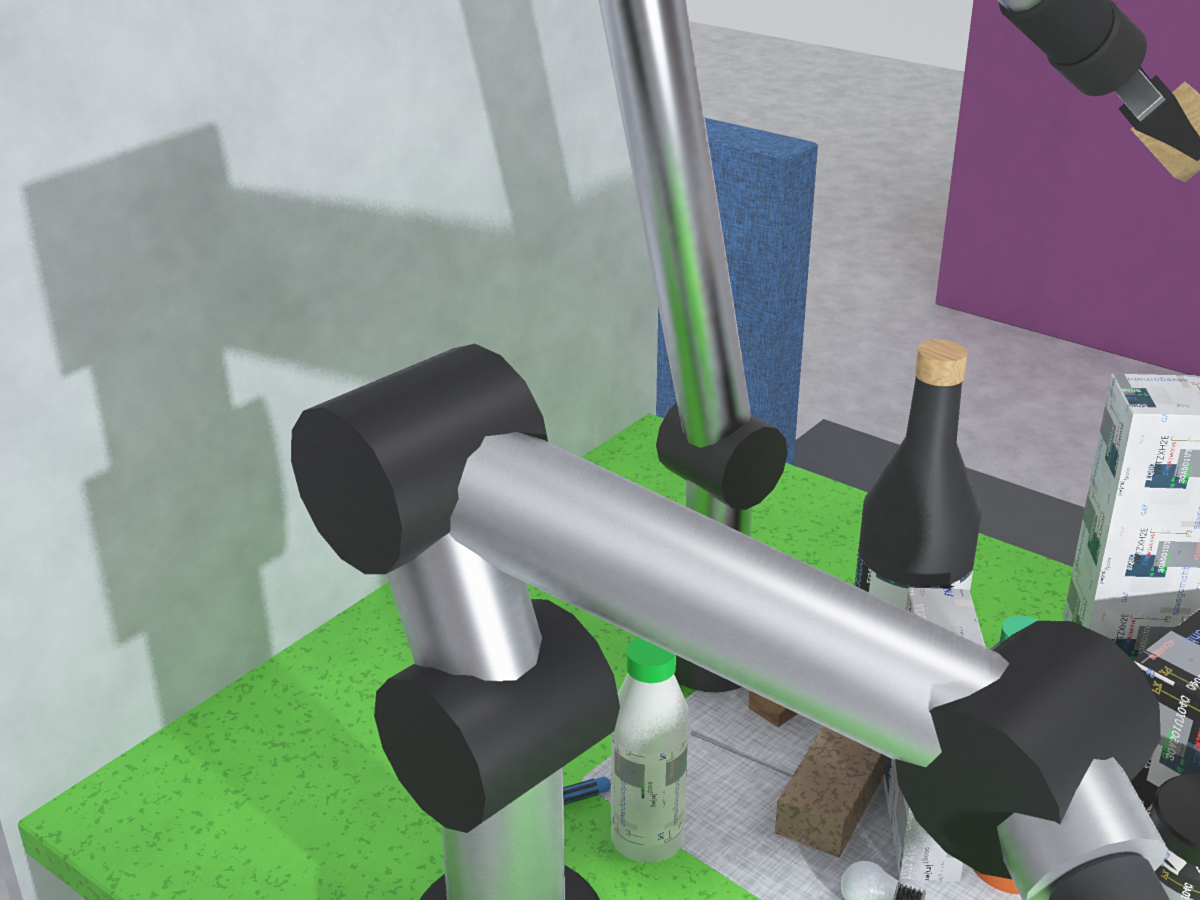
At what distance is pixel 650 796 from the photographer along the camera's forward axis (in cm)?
90.2

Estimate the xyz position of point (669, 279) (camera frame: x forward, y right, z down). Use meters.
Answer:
(0.902, 0.043, -0.106)

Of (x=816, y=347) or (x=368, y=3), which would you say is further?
(x=816, y=347)

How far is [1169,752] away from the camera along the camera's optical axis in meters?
0.873

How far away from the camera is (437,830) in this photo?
956 millimetres

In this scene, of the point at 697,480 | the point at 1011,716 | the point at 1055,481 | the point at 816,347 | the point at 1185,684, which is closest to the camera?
the point at 1011,716

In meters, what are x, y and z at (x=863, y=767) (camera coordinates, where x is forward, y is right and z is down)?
(0.962, 0.175, 0.211)

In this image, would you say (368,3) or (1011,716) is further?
(368,3)

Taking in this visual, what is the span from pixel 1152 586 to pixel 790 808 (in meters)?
0.276

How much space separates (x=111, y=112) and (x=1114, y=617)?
0.707 metres

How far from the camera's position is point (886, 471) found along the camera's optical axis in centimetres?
93.6

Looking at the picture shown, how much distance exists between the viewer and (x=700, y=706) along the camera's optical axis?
41.83 inches

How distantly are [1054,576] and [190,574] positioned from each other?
0.691 meters

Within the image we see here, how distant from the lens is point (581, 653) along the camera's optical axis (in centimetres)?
75.3

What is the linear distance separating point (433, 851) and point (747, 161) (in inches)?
51.88

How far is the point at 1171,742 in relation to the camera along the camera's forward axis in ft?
2.853

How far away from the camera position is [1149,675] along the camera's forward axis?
0.865 metres
